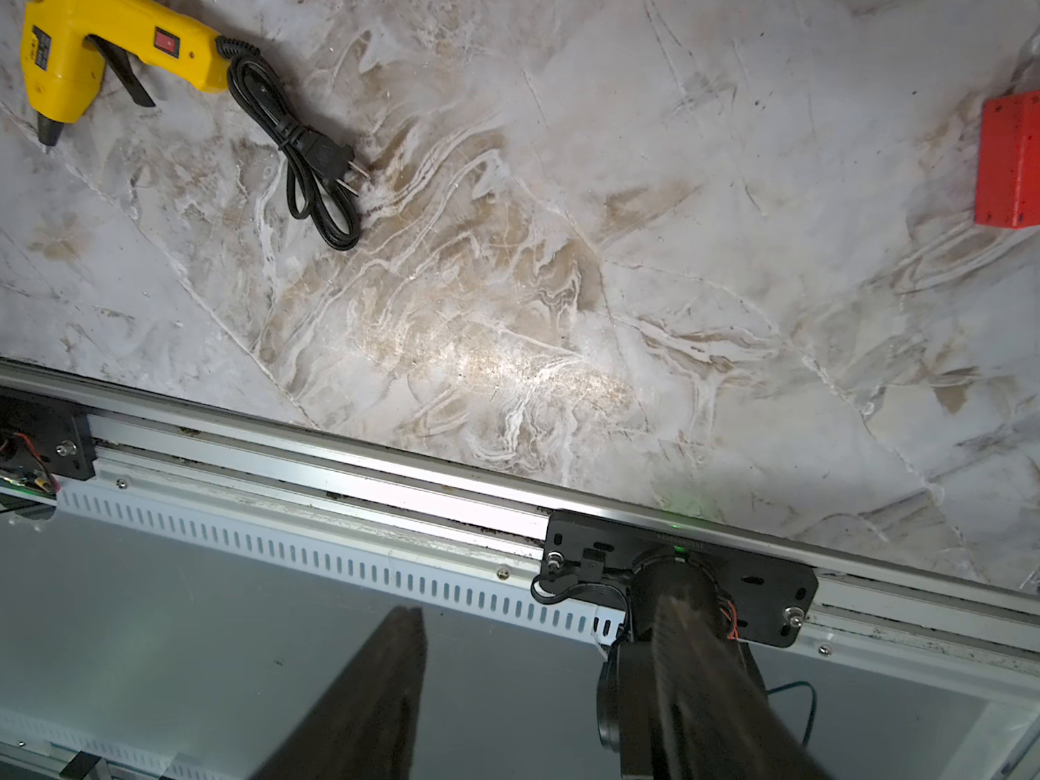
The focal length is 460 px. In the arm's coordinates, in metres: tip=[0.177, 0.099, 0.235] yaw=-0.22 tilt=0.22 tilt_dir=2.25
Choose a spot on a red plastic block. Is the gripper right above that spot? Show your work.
Red plastic block: pixel (1039, 128)
Going straight down, the gripper lands at: (604, 332)
Gap right in the image ≈ 0.196 m
Gap up in the image ≈ 0.108 m
Image right, in the arm's axes = (cos(yaw), sin(yaw)) = (cos(-0.22), sin(-0.22)) = (0.976, -0.218)
Image up, in the arm's axes = (-sin(yaw), cos(yaw)) = (0.218, 0.976)
Move = gap right · image right + gap up · image up = 0.196 · (0.976, -0.218) + 0.108 · (0.218, 0.976) = (0.215, 0.063) m
Goal = tip + move = (0.177, 0.099) + (0.215, 0.063) = (0.392, 0.162) m
Distance to move = √(0.215² + 0.063²) = 0.224 m
Lined up (within 0.02 m)? 0.224 ≥ 0.02, so no
